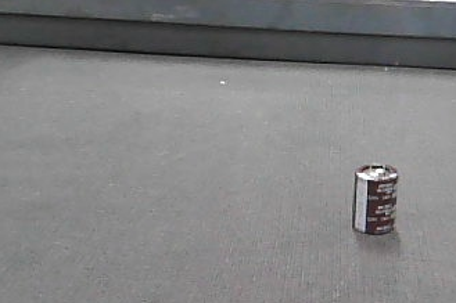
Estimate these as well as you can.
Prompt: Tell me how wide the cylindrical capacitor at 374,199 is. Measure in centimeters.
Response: 2.9

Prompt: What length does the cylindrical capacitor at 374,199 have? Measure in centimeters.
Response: 4.9

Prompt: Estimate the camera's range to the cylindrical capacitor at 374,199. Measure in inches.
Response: 18.6

